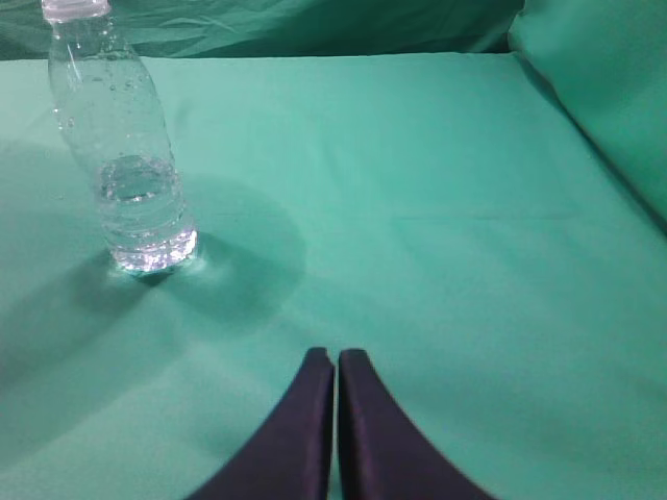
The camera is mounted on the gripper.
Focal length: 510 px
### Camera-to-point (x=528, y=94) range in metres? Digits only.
0.53

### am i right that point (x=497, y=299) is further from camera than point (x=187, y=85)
No.

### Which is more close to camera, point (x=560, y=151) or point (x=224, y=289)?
point (x=224, y=289)

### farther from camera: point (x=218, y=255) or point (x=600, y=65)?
point (x=600, y=65)

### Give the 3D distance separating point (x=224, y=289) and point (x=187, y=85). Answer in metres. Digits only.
0.35

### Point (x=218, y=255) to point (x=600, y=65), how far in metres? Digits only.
0.35

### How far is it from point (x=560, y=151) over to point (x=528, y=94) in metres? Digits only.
0.12

